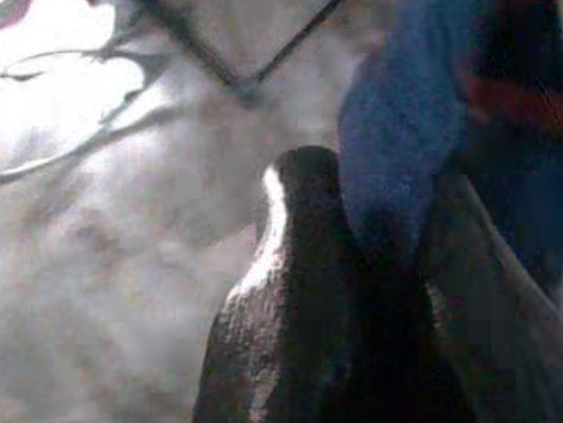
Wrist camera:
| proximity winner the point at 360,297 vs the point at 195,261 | The point at 360,297 |
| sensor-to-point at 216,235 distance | 114.7cm |
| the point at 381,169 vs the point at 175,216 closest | The point at 381,169 |
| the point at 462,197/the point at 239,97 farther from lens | The point at 239,97 |
